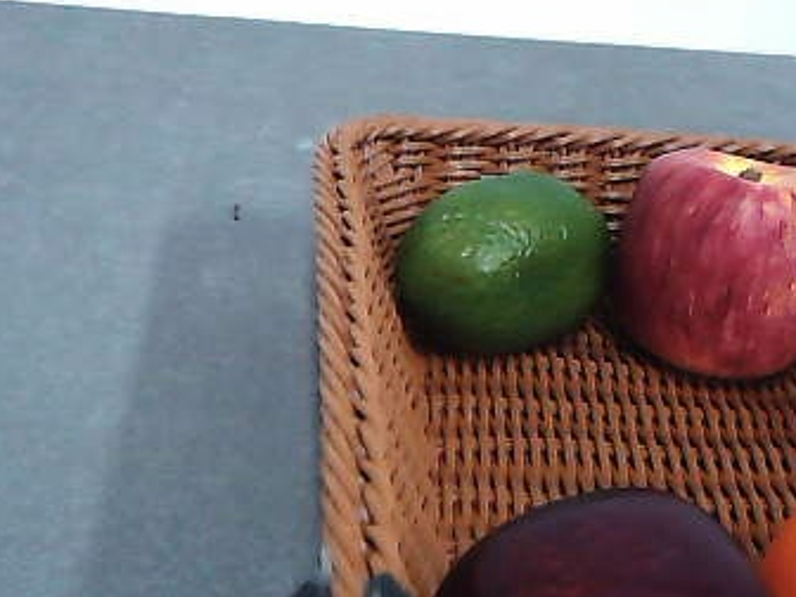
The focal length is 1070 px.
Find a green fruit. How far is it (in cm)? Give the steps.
Pixel: (501, 259)
Edges: (396, 264), (607, 264)
Apparent size = 607 - 396 = 211 px
Real size ≈ 7.1 cm
Distance = focal length · real size / apparent size = 1070 · 7.1 / 211 = 36.0 cm
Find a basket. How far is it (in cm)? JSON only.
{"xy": [377, 380], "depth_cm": 25.6}
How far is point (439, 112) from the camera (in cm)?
59.8
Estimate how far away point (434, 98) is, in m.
0.62
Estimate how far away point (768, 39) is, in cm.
73.3
